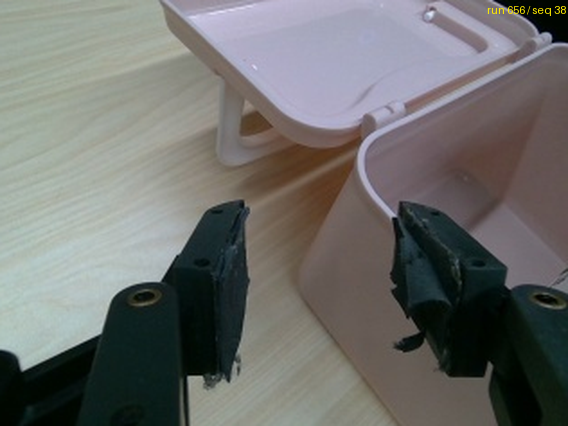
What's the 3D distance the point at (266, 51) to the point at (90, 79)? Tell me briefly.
About 16.5 cm apart.
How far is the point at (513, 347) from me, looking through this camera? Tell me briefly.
Somewhere near 6.9 cm.
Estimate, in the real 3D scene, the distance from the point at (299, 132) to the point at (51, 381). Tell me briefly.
I get 14.1 cm.
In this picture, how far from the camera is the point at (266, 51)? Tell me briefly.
About 23.7 cm.
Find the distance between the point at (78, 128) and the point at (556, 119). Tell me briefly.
Close to 34.6 cm.
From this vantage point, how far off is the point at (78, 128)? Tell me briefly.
The camera is 28.9 cm from the point at (78, 128).
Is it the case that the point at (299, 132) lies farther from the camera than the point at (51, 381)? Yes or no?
yes
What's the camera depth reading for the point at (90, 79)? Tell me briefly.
I'd estimate 31.5 cm.
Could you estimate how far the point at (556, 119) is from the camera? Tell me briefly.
About 27.3 cm.
